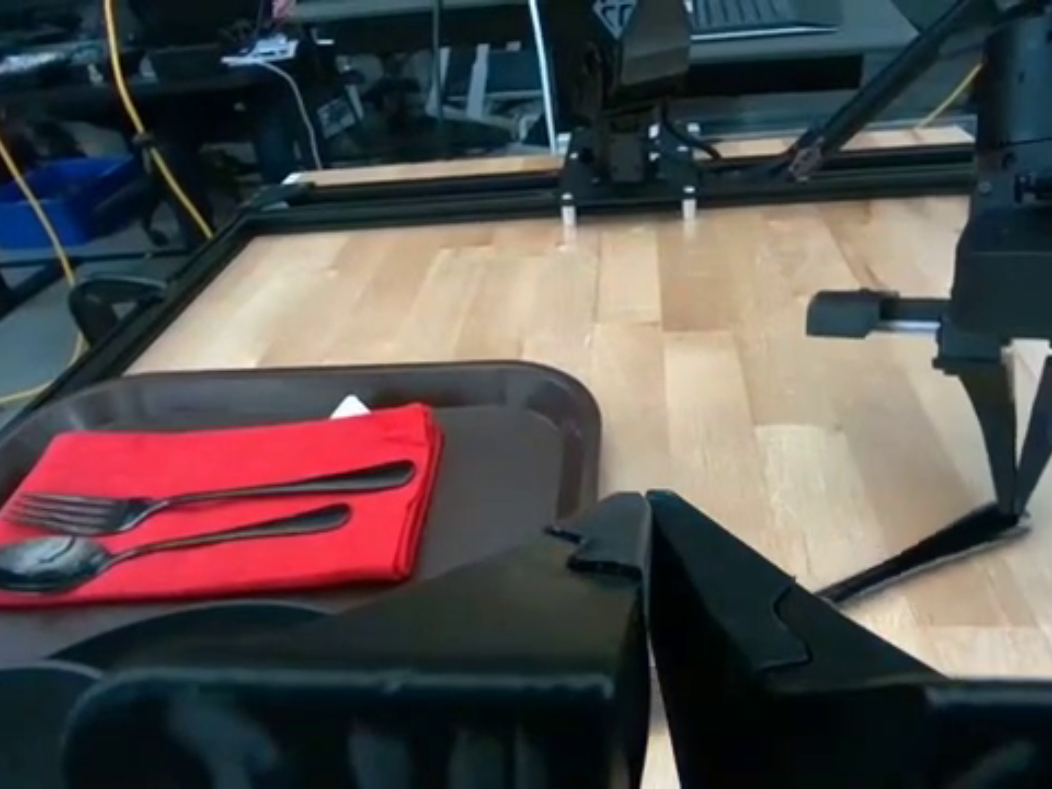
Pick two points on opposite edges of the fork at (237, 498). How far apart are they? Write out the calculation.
True size ~ 21.5 cm
Edge pixels: (9, 519), (407, 484)
Size in the image = sqrt((407 - 9)**2 + (519 - 484)**2) = 400 px
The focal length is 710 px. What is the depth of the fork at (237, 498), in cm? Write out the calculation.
Depth = focal length * true size / size in the image = 710 * 21.5 / 400 = 38.2 cm
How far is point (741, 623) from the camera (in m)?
0.065
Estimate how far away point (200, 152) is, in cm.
219.8
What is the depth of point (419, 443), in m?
0.390
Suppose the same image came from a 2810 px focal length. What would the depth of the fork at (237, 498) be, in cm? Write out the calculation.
Depth = focal length * true size / size in the image = 2810 * 21.5 / 400 = 151.0 cm
